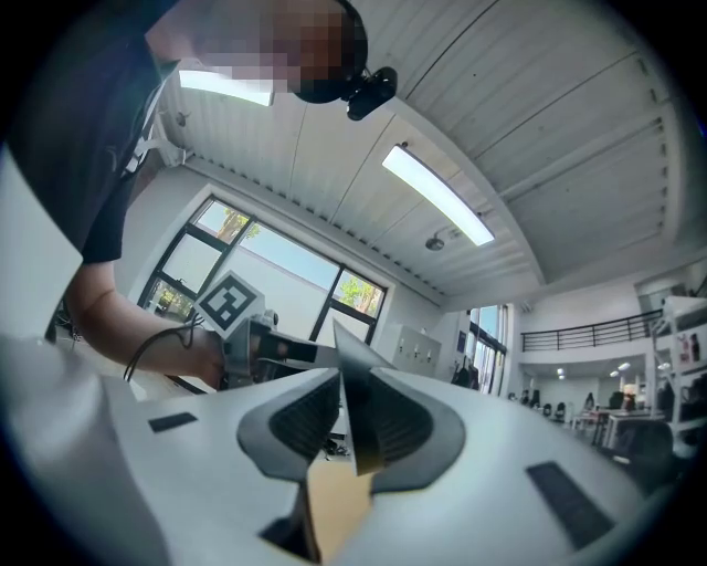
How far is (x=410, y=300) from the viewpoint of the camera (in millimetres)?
2838

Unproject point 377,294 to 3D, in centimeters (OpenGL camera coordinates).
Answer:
(38.7, -9.7, -294.9)

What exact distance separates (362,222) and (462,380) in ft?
9.590

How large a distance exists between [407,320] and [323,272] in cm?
158.9

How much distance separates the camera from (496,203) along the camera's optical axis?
3.431 ft

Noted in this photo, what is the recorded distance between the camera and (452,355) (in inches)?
118.48

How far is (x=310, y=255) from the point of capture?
2.577m

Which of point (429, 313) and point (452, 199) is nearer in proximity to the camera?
point (452, 199)

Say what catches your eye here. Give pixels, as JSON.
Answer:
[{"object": "shade", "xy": [351, 381]}]

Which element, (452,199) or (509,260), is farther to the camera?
(509,260)

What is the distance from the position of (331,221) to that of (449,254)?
171.0 cm

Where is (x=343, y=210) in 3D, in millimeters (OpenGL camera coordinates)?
(-161, 1019, -2042)

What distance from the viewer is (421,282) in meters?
2.905

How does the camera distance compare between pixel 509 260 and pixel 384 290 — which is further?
pixel 384 290

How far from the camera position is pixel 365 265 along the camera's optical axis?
8.491 feet

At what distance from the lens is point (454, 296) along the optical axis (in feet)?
9.453

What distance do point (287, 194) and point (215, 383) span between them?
2496 millimetres

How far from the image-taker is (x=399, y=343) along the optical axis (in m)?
2.024
